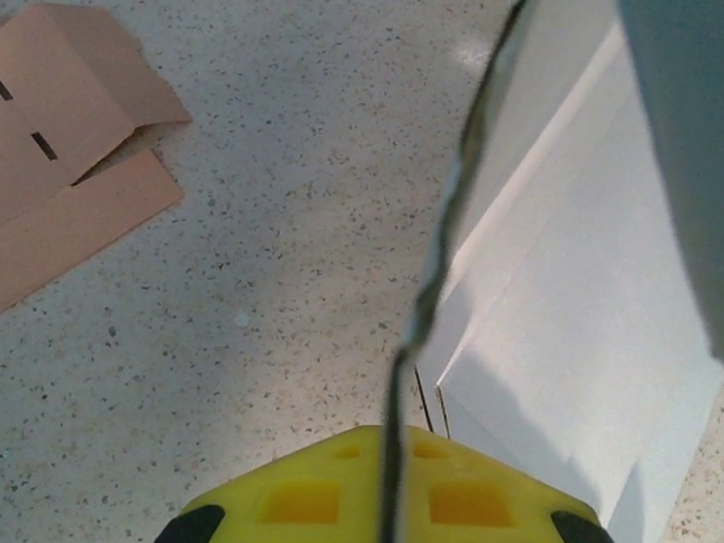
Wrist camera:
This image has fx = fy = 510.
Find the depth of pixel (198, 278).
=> 10.7 inches.
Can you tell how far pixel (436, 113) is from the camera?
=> 12.6 inches.
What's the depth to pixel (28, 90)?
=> 11.2 inches.
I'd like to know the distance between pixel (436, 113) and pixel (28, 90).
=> 9.2 inches.
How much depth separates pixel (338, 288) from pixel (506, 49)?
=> 2.5 inches.
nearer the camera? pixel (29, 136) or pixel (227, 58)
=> Pixel (29, 136).
